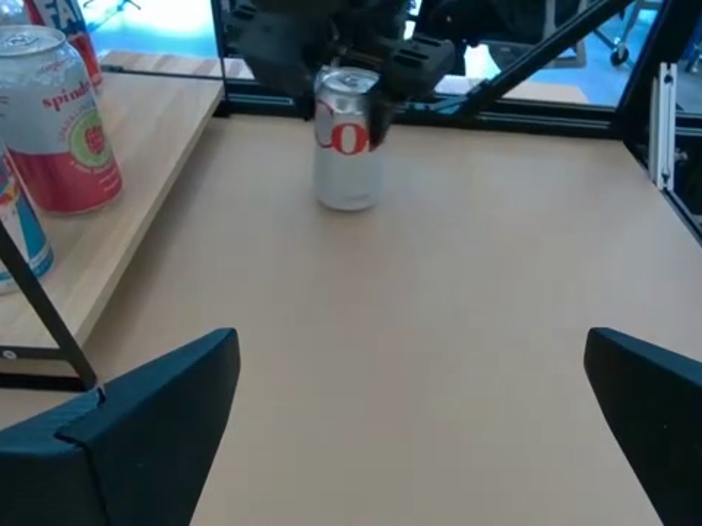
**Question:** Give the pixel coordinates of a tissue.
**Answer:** tissue not visible

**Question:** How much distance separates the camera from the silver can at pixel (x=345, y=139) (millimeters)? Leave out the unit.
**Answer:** 417

